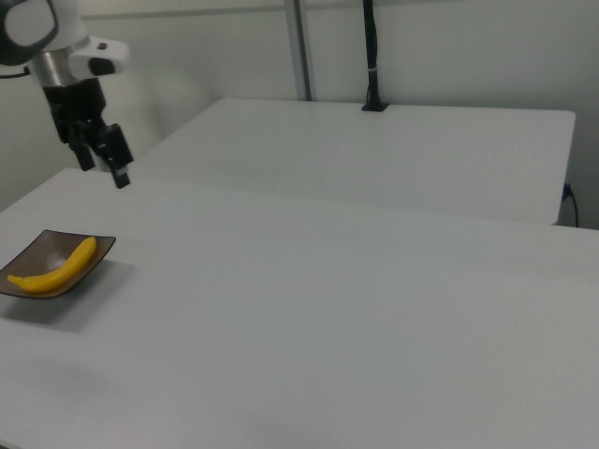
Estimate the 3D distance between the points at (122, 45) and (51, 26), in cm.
11.4
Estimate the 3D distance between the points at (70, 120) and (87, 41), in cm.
10.9
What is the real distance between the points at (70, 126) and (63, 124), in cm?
4.8
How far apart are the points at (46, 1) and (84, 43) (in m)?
0.086
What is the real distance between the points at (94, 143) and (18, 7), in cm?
22.5
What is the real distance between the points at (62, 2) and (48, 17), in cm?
4.3
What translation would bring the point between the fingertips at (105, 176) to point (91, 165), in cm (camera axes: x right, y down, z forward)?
-3.1, -2.0, 2.3
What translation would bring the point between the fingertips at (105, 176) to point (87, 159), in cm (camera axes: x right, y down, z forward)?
-3.3, -2.8, 1.5
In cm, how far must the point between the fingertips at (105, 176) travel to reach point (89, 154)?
4.9
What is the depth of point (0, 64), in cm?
64.7
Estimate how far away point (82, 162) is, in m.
0.897
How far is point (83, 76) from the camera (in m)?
0.751
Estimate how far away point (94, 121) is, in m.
0.797
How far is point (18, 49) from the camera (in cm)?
64.3
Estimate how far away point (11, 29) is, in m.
0.629
